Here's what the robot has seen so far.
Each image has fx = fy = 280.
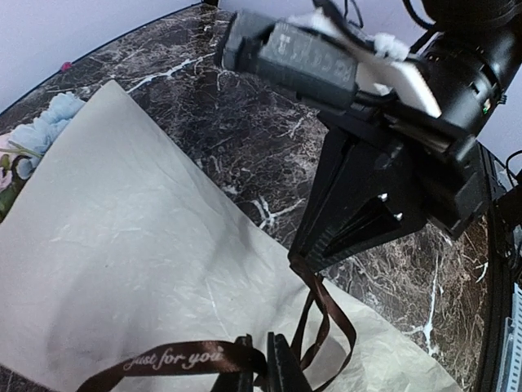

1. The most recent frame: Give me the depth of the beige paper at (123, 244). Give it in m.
0.166 m
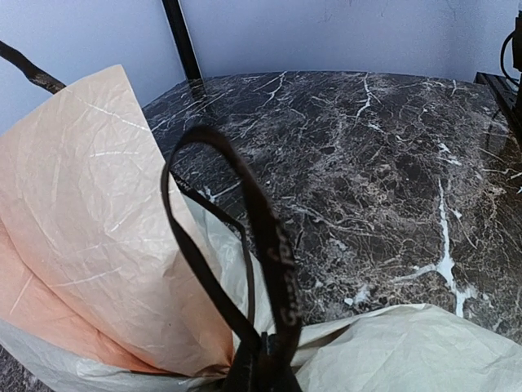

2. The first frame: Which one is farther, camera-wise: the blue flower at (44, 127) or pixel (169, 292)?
the blue flower at (44, 127)
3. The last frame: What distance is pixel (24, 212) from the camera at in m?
0.110 m
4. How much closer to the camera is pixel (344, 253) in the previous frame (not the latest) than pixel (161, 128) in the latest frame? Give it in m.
0.308 m
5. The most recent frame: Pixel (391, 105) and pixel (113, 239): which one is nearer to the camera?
pixel (113, 239)
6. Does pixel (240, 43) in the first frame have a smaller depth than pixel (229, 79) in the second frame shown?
yes
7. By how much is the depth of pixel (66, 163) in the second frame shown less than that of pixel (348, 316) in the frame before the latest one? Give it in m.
0.100 m
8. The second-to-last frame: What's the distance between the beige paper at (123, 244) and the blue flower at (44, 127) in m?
0.167 m
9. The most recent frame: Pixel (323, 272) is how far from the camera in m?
0.189 m
